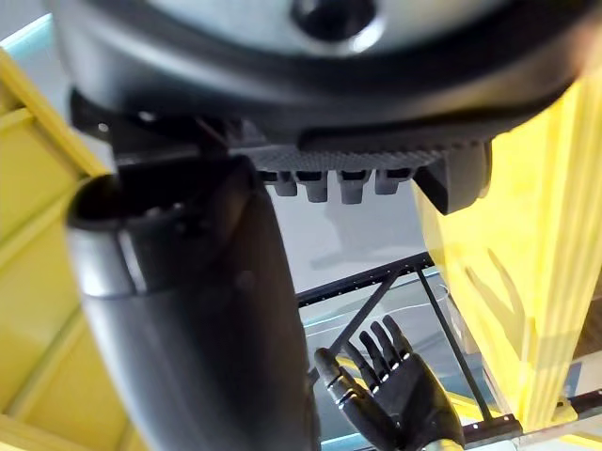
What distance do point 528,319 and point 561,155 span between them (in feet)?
0.668

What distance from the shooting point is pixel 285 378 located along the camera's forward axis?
0.210 feet

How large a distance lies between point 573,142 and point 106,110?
20.8cm

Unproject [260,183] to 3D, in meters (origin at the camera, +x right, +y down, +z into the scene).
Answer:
(-0.010, -0.010, 0.062)

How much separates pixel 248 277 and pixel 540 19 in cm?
6.3

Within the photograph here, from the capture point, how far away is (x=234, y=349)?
0.170ft

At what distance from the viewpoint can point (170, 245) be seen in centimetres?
4.3

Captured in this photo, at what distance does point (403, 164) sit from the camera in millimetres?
76

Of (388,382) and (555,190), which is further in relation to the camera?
(388,382)

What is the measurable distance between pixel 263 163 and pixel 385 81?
3.8 centimetres

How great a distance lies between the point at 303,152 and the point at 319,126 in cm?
1.3

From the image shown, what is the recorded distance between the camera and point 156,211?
43 mm

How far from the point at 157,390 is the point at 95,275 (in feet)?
0.074

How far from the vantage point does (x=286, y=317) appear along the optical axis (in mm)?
66

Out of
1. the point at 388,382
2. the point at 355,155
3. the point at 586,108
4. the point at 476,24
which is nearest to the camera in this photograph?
the point at 476,24

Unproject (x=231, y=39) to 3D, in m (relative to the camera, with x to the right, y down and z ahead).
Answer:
(-0.011, -0.028, 0.041)

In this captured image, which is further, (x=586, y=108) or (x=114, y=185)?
(x=586, y=108)

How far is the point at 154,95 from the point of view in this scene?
0.048 metres

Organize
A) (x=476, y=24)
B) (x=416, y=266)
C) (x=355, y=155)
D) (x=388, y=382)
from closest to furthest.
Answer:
(x=476, y=24), (x=355, y=155), (x=388, y=382), (x=416, y=266)

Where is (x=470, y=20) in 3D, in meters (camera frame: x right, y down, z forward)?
(0.024, -0.030, 0.040)

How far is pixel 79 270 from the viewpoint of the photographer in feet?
0.142

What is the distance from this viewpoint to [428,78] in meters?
0.045

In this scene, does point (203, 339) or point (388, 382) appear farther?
point (388, 382)
